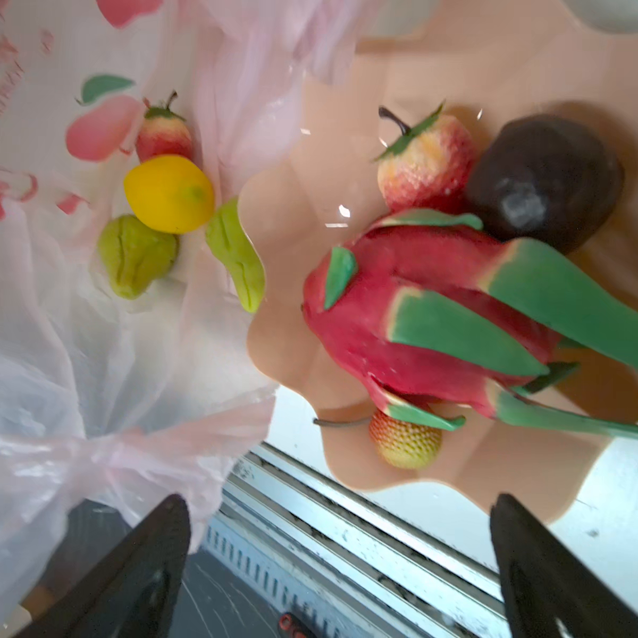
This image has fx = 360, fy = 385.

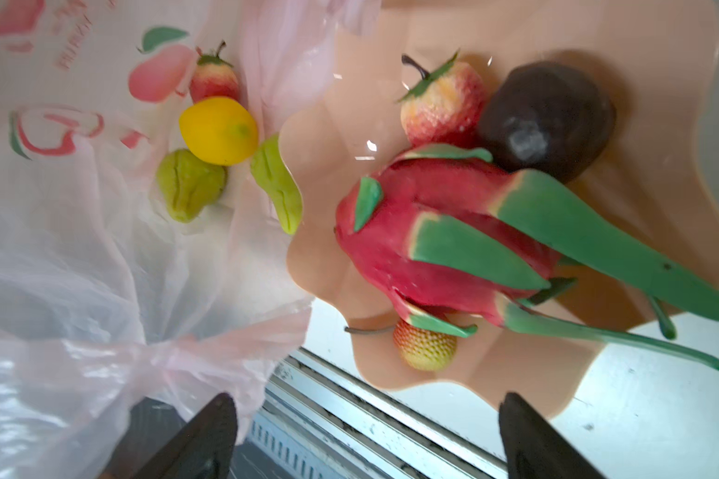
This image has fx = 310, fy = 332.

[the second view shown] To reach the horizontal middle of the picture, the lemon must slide right.
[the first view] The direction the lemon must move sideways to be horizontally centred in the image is right.
